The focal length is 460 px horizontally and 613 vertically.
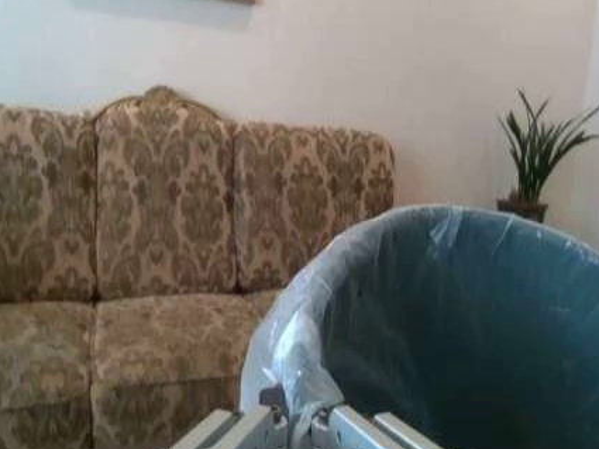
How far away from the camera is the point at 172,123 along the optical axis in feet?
5.919

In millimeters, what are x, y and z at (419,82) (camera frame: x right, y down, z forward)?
(642, -576, 2540)

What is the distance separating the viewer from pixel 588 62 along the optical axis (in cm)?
302.6

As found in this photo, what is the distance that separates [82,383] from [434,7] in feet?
7.302

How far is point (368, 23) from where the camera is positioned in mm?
2385

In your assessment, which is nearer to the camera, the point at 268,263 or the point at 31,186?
the point at 31,186

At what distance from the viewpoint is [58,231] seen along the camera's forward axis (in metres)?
1.595

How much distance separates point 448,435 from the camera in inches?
12.20

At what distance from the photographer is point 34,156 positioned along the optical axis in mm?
1581

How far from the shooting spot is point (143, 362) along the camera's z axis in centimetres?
120.3

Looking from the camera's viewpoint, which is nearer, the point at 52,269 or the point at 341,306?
the point at 341,306

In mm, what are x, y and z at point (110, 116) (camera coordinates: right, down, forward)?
(-730, -315, 1739)

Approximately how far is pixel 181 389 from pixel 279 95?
134.3 cm

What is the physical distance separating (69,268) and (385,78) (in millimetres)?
1686

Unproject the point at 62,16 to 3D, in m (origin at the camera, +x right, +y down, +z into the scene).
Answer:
(-0.972, -0.642, 1.843)

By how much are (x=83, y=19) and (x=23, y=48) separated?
254 millimetres

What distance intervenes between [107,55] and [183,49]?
326 millimetres

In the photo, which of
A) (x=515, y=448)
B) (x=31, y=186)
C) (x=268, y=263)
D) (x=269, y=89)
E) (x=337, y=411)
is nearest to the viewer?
(x=337, y=411)

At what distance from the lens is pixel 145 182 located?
1737 millimetres

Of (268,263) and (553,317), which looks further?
(268,263)

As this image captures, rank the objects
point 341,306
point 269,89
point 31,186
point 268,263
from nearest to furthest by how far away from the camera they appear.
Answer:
point 341,306
point 31,186
point 268,263
point 269,89

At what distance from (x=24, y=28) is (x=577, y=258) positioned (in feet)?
6.766

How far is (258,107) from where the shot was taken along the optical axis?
2.206 metres
